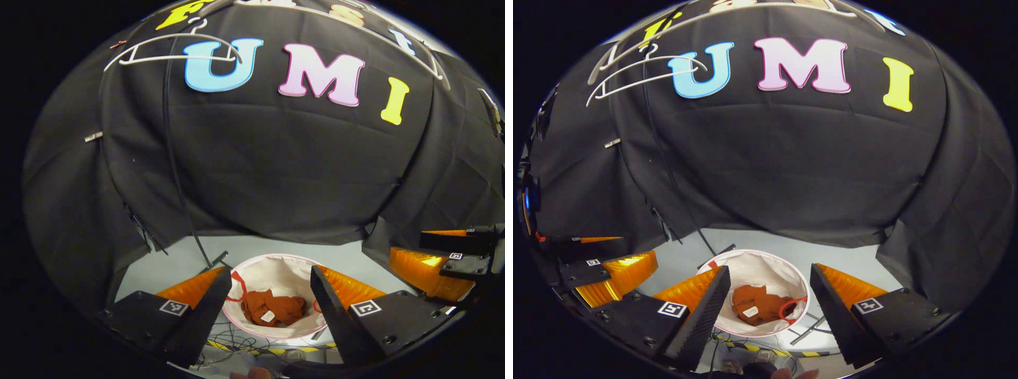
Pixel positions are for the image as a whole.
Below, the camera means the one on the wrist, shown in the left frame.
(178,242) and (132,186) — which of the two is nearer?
(132,186)

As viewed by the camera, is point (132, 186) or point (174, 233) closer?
point (132, 186)

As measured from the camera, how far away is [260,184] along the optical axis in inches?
31.56

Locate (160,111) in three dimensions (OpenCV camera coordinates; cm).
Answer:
(-42.1, -39.5, 59.4)

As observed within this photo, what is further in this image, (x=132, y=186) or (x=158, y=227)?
(x=158, y=227)

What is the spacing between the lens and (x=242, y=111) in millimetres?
594

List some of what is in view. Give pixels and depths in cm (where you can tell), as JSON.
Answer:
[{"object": "grey floor", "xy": [166, 263], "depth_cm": 97.8}, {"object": "bare white hanger", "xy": [177, 49]}, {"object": "round white laundry hamper", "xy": [277, 268]}, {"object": "rust-brown garment", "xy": [272, 308], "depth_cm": 47.0}, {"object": "thin black pole", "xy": [171, 156], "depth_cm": 54.8}]

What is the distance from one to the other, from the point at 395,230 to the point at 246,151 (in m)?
1.09

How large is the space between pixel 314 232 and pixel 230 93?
1.01 metres

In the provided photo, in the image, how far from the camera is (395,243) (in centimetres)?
76.8

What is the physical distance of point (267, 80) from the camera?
0.52 metres

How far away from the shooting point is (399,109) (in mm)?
474

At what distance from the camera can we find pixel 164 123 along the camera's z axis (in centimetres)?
46.9

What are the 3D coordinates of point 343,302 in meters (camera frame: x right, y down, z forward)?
(0.056, 0.084, 0.074)

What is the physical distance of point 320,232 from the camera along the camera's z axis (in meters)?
1.02

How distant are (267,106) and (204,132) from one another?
0.933 feet

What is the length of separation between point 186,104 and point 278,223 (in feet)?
2.82

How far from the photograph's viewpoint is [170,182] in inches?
32.90
